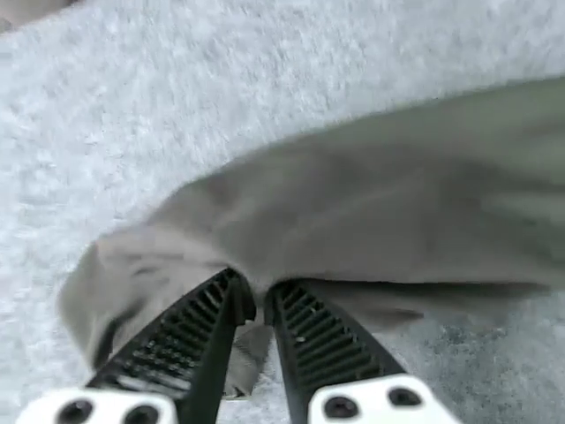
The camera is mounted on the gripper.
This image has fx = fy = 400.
What depth would a depth sensor at the camera report for the point at [316, 376]?
(A) 4.9 cm
(B) 1.6 cm
(C) 8.4 cm
(D) 2.8 cm
C

Has the point at [107, 177] got more than 45 cm of space between it and the camera?
(A) No
(B) Yes
A

The point at [454, 341] nearer to the lens than the point at [124, 217]?
(A) Yes
(B) No
A

whether the point at [294, 330] is farther from the viewer than the point at [276, 59]
(A) No
(B) Yes
A

Camera distance of the point at [146, 33]?
(A) 14.3 cm
(B) 27.7 cm
(C) 3.8 cm
(D) 7.3 cm
B

